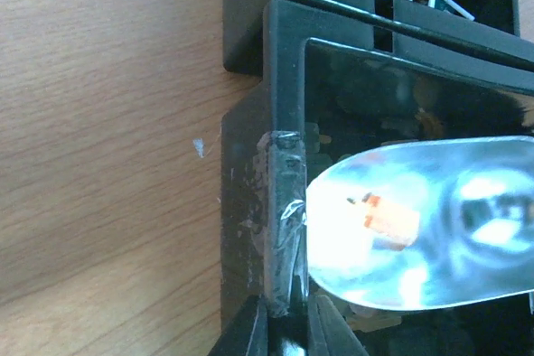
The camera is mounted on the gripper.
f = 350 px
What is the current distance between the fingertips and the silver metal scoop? The silver metal scoop sits 8.7 centimetres from the gripper's fingertips.
